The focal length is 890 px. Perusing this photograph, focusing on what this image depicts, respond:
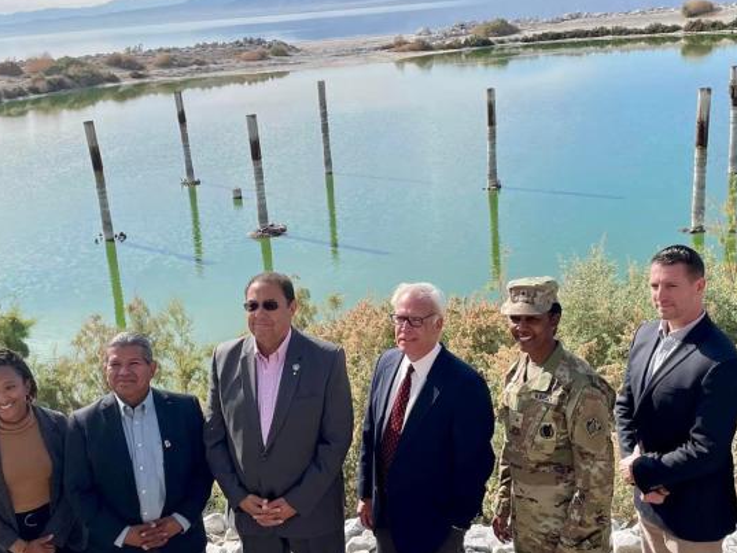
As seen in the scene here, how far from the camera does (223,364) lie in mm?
3840

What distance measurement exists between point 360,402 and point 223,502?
1.61m

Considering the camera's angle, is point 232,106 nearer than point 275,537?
No

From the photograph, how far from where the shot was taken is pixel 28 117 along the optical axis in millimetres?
44338

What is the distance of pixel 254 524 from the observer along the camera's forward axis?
12.4ft

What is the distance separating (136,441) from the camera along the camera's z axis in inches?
145

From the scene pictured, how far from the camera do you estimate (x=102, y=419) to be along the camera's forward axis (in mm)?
3654

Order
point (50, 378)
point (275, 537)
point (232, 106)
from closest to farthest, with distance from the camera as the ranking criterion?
point (275, 537), point (50, 378), point (232, 106)

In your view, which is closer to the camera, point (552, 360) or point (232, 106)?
point (552, 360)

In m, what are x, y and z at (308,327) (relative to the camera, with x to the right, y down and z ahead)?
(-0.77, 0.64, 11.16)

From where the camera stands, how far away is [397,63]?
5667cm

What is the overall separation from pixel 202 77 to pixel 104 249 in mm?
38018

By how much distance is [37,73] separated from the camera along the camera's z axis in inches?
2296

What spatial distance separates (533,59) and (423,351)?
51402mm

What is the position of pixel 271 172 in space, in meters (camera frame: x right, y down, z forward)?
(-3.34, -3.56, 30.37)

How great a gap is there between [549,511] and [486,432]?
380 mm

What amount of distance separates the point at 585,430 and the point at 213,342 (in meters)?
11.5

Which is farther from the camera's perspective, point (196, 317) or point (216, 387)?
point (196, 317)

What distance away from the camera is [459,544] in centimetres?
360

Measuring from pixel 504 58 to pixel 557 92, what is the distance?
16.2 metres

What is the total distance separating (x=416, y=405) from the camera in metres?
3.55

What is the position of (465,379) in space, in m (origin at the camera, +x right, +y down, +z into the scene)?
(0.39, 0.41, 3.53)

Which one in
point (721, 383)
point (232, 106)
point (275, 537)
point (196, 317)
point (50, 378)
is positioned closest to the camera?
point (721, 383)
